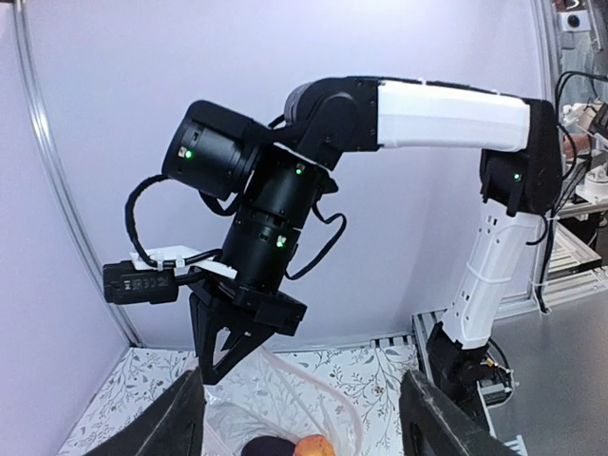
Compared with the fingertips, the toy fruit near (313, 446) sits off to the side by 1.3 cm to the right.
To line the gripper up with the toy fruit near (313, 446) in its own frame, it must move 25.2 cm down.
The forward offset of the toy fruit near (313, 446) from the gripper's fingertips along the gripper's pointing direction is 9.8 cm.
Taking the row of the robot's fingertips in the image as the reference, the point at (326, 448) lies below it.
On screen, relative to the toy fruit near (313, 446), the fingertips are higher.
